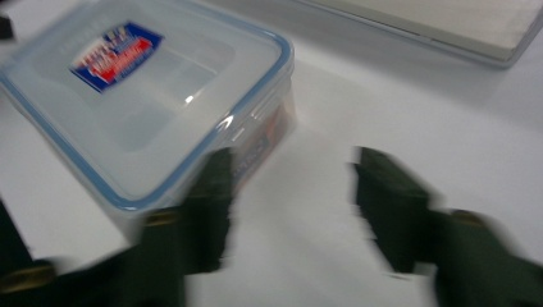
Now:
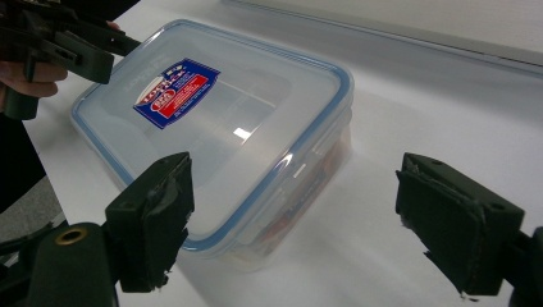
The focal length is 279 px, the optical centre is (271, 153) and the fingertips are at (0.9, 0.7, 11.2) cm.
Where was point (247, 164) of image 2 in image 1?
[187, 127]
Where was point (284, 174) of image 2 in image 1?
[223, 137]
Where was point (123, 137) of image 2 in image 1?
[59, 101]
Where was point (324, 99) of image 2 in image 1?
[265, 66]
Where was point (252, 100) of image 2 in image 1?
[195, 66]
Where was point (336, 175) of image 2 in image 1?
[280, 144]
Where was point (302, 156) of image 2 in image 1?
[241, 121]
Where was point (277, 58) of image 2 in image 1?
[221, 25]
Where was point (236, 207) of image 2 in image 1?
[174, 168]
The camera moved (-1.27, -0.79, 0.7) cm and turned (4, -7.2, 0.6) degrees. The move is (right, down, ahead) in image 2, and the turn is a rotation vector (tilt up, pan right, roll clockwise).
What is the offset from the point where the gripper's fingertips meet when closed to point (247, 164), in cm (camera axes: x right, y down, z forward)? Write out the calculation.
In image 1: (187, 127)
Lens distortion: small
With the camera's turn undone = (187, 127) rotated by (-4, 7.2, -0.6) degrees = (224, 148)
Shift in x = 224 − 247 = -23 px
Pixels from centre = 224 − 271 = -47 px
Depth = (focal length × move right − pixels from centre × move ahead) / shift = (279 × (-1.27) − (-47) × 0.7) / (-23) = (-354.33 − (-32.9)) / (-23) = -321.43 / (-23) = 14.0 cm
Right of the camera = (x − centre x) × depth / focal length = (247 − 271) × 14.0 / 279 = -1.2 cm
Down from the camera = (y − centre y) × depth / focal length = (164 − 153) × 14.0 / 279 = 0.6 cm
Offset = (right, down, depth) − fingertips = (-1.2, 0.6, 14.0) − (0.9, 0.7, 11.2) = (-2.1, -0.1, 2.8) cm
Is that point where the fingertips would close? no
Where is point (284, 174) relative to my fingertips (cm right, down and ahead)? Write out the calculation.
In image 1: (223, 137)
Lens distortion: small
With the camera's turn undone = (223, 137) rotated by (-4, 7.2, -0.6) degrees = (259, 157)
Shift in x = 259 − 284 = -25 px
Pixels from centre = 259 − 271 = -12 px
Depth = (focal length × move right − pixels from centre × move ahead) / shift = (279 × (-1.27) − (-12) × 0.7) / (-25) = (-354.33 − (-8.4)) / (-25) = -345.93 / (-25) = 13.8 cm
Right of the camera = (x − centre x) × depth / focal length = (284 − 271) × 13.8 / 279 = 0.6 cm
Down from the camera = (y − centre y) × depth / focal length = (174 − 153) × 13.8 / 279 = 1.0 cm
Offset = (right, down, depth) − fingertips = (0.6, 1.0, 13.8) − (0.9, 0.7, 11.2) = (-0.3, 0.3, 2.6) cm
Is that point where the fingertips would close? no
